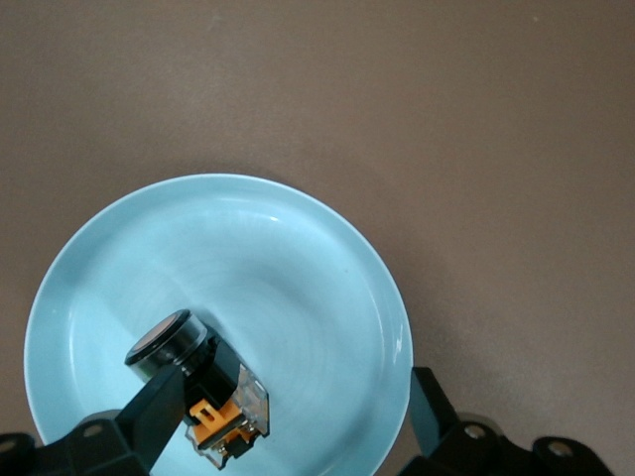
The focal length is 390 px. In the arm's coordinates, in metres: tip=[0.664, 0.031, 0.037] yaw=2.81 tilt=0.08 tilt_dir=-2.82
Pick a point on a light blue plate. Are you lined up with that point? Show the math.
Light blue plate: at (248, 252)
Going straight down, the gripper lands at: (296, 357)
Error right in the image ≈ -0.023 m
Error up in the image ≈ 0.055 m
Image right, in the arm's axes = (cos(yaw), sin(yaw)) = (cos(2.81), sin(2.81)) = (-0.946, 0.326)
Image up, in the arm's axes = (-sin(yaw), cos(yaw)) = (-0.326, -0.946)
Move = error right × image right + error up × image up = -0.023 × (-0.946, 0.326) + 0.055 × (-0.326, -0.946) = (0.004, -0.060) m
Goal = tip + move = (0.664, 0.031) + (0.004, -0.060) = (0.668, -0.029) m
Length of the move = √(0.004² + (-0.060)²) = 0.060 m
Lined up (within 0.02 m)? 0.060 ≥ 0.02, so no
